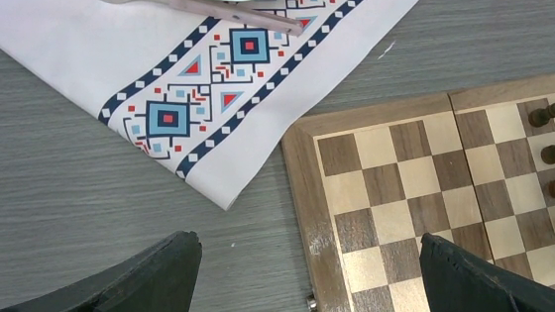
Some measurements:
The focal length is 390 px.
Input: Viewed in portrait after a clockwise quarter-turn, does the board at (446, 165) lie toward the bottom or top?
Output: bottom
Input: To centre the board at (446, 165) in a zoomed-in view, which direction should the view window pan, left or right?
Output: right
